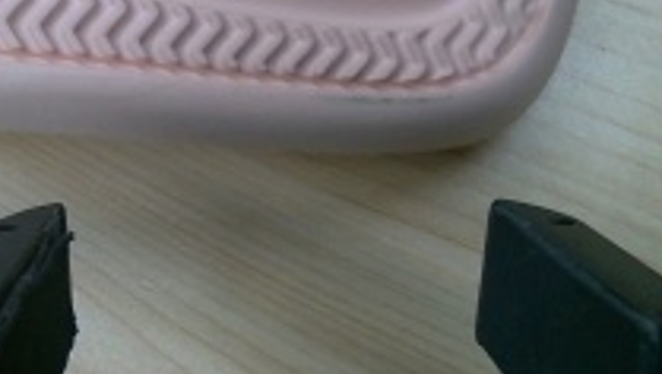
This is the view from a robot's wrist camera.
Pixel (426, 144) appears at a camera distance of 0.131 m.
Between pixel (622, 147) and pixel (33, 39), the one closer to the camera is pixel (33, 39).
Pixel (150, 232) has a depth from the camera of 0.157 m.
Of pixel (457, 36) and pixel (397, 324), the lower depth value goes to pixel (457, 36).
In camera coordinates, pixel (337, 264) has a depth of 0.156 m.
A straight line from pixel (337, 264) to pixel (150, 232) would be 0.044 m long.
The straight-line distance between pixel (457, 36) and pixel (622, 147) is 0.054 m.
